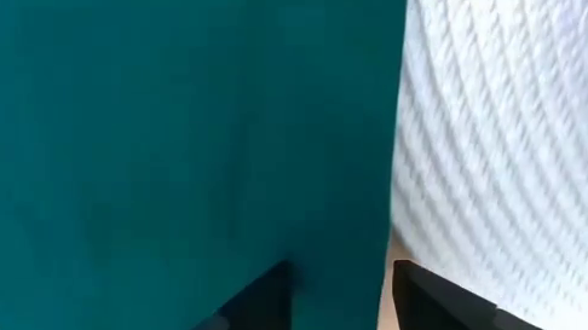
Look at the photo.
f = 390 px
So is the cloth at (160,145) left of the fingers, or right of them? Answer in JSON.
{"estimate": "left"}
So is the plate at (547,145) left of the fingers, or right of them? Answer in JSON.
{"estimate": "right"}
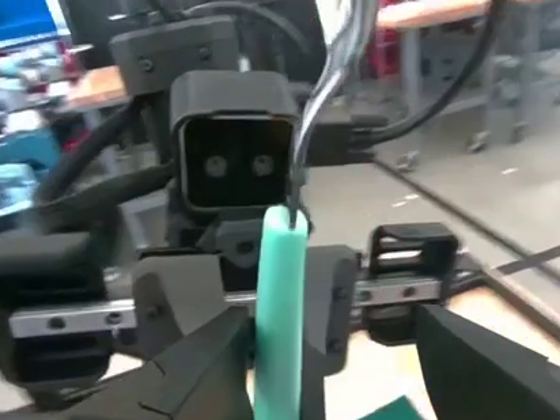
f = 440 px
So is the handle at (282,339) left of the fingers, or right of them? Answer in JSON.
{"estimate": "left"}
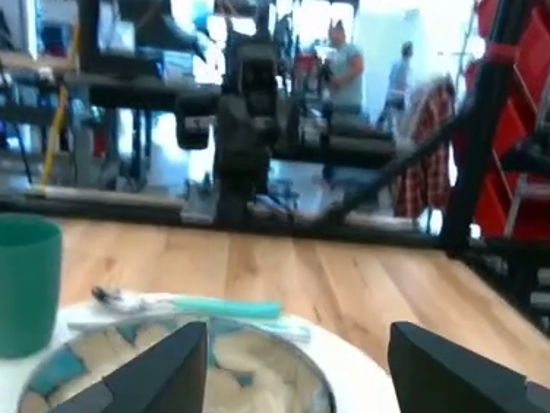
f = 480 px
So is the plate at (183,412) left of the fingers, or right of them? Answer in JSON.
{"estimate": "left"}
